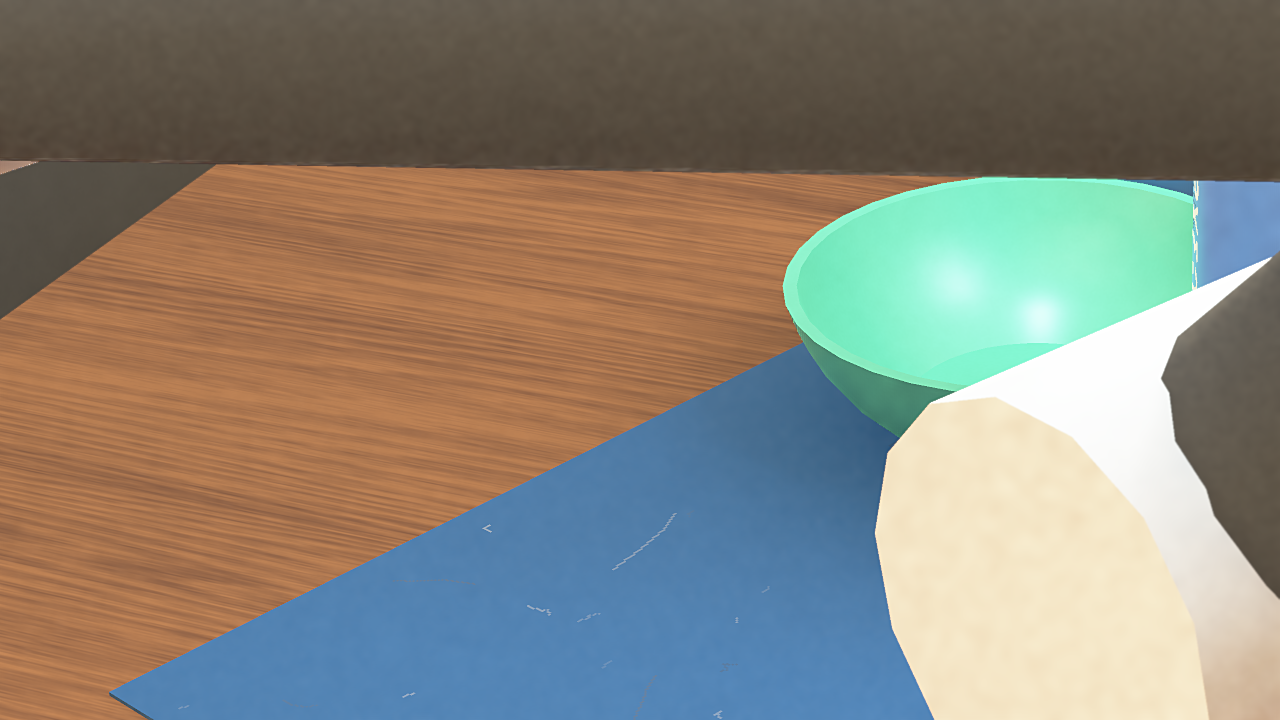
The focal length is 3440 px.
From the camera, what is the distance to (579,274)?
0.830 metres

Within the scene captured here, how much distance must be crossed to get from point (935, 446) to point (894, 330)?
1.060 feet

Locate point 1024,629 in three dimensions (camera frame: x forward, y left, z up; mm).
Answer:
(441, -49, -35)

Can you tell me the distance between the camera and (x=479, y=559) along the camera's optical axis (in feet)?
2.332

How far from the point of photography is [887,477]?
456mm

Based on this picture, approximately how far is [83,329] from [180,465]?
77mm

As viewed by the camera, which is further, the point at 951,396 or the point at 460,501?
the point at 460,501

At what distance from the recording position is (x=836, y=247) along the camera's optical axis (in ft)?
2.499

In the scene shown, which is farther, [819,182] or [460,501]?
[819,182]

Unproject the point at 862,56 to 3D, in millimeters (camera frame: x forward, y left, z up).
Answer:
(399, -26, 35)

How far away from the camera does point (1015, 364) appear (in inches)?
30.08

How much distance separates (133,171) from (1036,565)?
0.867 metres

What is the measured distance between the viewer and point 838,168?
1.382ft

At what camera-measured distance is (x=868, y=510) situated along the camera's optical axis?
0.719 m

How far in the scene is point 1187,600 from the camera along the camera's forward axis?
1.355 feet

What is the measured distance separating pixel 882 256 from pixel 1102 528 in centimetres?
35.3

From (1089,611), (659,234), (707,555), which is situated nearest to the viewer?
(1089,611)

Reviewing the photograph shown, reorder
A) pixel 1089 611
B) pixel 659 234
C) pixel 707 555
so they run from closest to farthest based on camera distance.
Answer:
1. pixel 1089 611
2. pixel 707 555
3. pixel 659 234

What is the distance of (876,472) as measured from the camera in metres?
0.733

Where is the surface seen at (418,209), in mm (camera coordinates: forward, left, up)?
(870, 56, 38)

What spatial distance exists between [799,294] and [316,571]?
119mm

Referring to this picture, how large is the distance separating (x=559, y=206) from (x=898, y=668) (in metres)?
0.236
